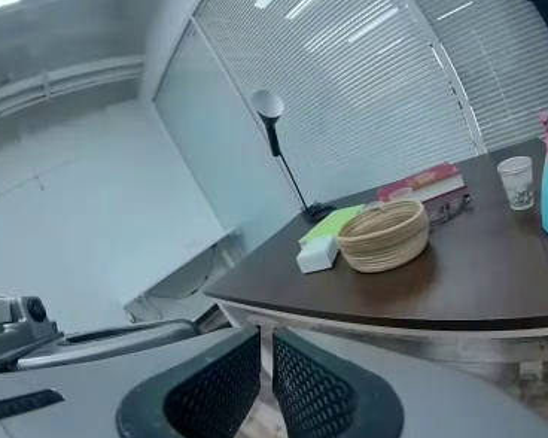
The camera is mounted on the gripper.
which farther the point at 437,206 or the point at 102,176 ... The point at 102,176
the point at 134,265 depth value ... 5.9 feet
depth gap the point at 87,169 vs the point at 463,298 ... 4.8 feet
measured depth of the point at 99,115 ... 6.1 feet
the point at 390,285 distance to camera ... 1.3 feet
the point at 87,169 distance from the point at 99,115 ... 2.1 feet
